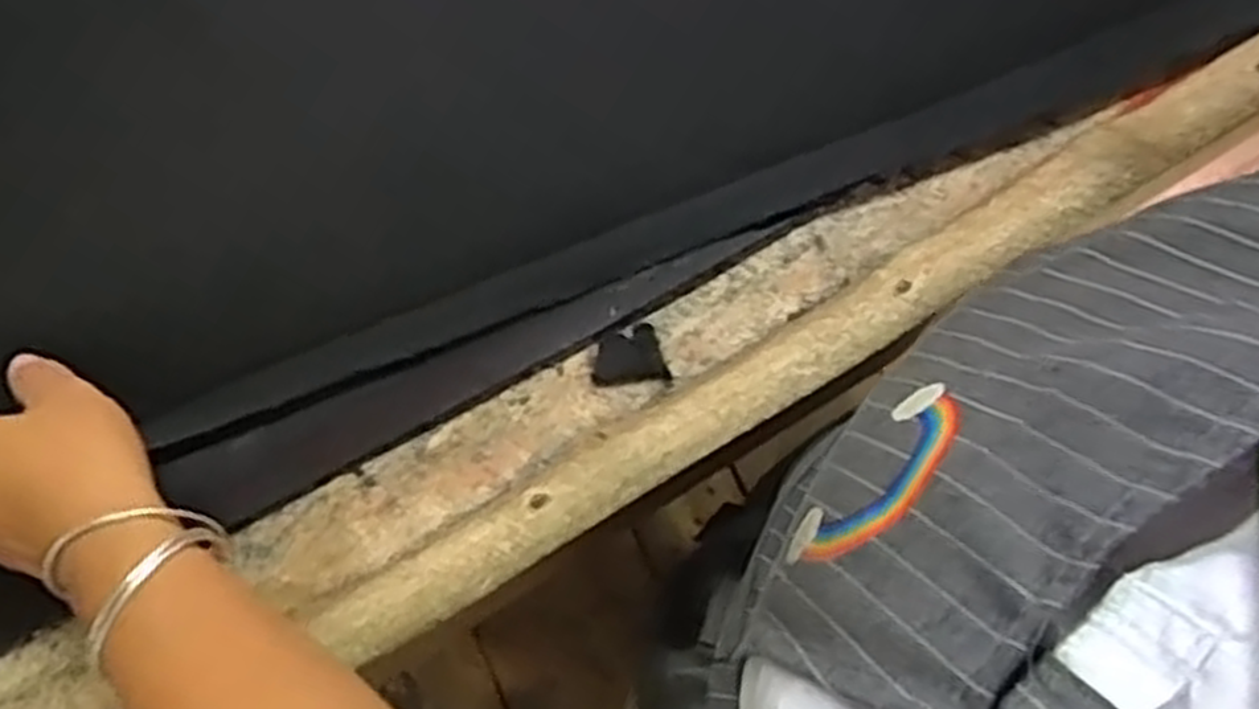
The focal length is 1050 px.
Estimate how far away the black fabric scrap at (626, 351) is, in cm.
52.9
